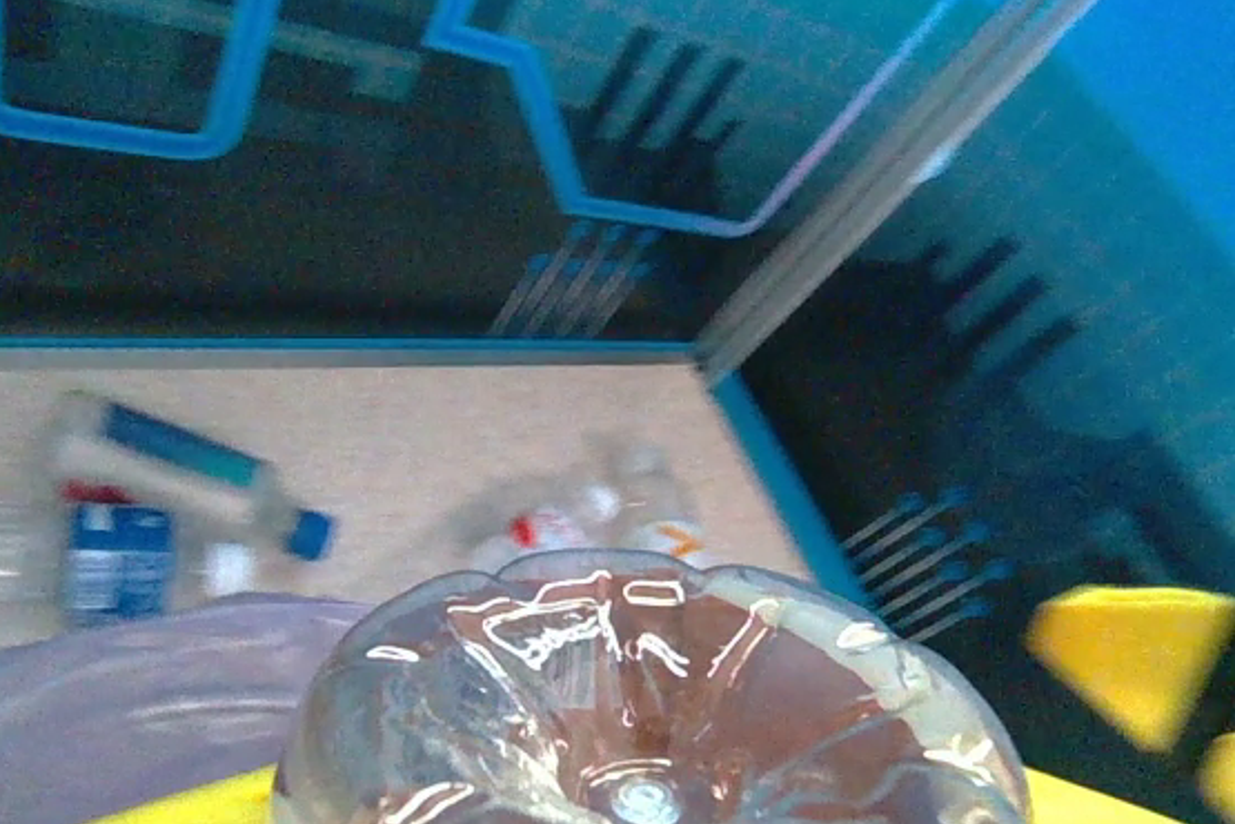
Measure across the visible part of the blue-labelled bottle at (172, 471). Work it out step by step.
Real size ≈ 17.1 cm
Edges: (50, 432), (332, 522)
Size in the image = sqrt((332 - 50)^2 + (522 - 432)^2) = 296 px
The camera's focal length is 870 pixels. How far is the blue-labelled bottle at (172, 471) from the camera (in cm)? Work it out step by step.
Depth = focal length * real size / size in the image = 870 * 17.1 / 296 = 50.3 cm
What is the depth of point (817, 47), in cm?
63.2
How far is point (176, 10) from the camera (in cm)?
42.0
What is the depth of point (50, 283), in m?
0.524
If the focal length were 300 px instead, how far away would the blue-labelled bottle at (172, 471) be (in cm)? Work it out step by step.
Depth = focal length * real size / size in the image = 300 * 17.1 / 296 = 17.3 cm
